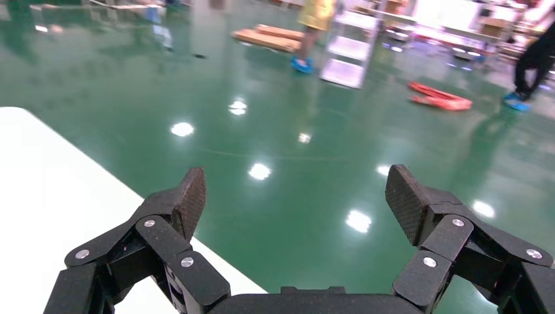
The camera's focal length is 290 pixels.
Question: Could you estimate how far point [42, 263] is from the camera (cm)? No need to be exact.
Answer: 49 cm

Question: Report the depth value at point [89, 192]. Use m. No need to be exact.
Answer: 0.62 m

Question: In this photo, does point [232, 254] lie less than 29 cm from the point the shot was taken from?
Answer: no

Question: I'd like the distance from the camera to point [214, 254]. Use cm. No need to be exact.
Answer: 55 cm

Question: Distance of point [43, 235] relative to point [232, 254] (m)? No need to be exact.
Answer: 0.36 m

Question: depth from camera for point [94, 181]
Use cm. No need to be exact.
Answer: 65 cm

